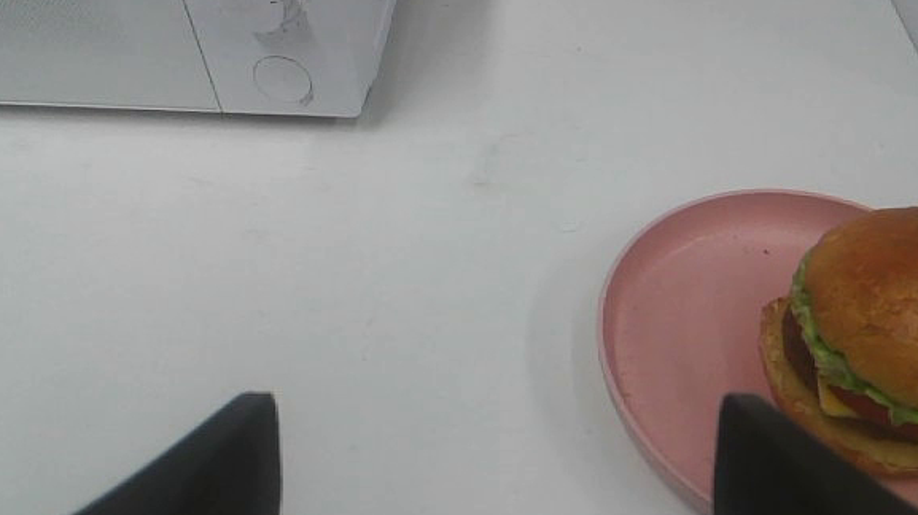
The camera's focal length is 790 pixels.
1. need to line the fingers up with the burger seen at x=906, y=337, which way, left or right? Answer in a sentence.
In the photo, the burger seen at x=906, y=337 is found to the right of the gripper.
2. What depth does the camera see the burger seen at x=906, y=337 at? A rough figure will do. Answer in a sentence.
The estimated depth of the burger seen at x=906, y=337 from the camera is 315 mm.
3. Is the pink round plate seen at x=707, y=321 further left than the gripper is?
no
